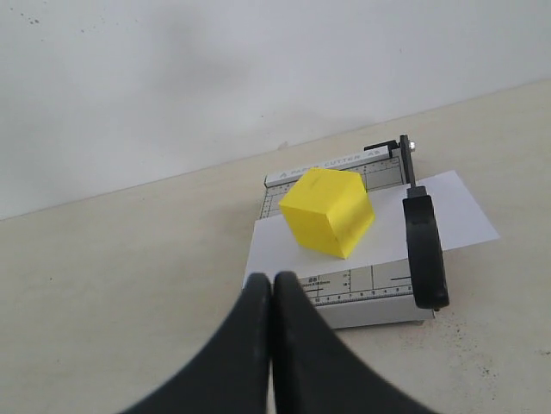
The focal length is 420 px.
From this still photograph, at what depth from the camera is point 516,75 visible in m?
0.566

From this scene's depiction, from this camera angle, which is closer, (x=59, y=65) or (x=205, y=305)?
(x=205, y=305)

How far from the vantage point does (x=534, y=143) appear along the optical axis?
479 millimetres

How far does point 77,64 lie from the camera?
675mm

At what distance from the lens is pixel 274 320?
9.7cm

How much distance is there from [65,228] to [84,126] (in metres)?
0.207

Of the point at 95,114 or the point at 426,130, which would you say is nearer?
the point at 426,130

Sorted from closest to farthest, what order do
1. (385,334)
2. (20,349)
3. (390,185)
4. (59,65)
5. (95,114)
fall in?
(385,334) < (390,185) < (20,349) < (59,65) < (95,114)

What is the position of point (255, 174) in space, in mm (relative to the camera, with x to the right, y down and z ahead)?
(-30, -23, 680)

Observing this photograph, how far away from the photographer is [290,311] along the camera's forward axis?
0.093m

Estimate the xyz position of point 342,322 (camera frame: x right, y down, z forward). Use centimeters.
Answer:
(6.1, 12.0, 38.3)

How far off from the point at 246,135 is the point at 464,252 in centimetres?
40.4

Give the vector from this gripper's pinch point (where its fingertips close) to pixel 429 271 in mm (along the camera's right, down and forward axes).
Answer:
(88, 14, 119)

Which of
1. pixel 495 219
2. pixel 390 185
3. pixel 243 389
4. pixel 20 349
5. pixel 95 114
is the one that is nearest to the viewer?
pixel 243 389

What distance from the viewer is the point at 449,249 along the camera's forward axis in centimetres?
40.7

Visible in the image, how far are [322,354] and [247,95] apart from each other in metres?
0.608

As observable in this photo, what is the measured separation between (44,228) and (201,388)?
0.917m

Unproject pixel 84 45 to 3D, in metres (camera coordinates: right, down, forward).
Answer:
(-0.288, -0.219, 0.652)

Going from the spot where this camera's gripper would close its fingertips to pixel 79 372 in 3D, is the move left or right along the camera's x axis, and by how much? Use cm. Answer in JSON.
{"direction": "left", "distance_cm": 22.3}

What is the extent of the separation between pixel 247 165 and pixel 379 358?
0.422 meters

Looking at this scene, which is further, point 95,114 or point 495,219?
point 95,114

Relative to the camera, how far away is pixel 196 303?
1.647 feet

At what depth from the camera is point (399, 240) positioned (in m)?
0.399

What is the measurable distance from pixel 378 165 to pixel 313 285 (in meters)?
0.181

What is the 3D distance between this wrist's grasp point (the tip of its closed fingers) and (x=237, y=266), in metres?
0.410

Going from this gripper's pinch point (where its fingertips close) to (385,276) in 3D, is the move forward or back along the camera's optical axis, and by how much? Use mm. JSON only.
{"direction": "forward", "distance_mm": 254}

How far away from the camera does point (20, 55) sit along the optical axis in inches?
26.91
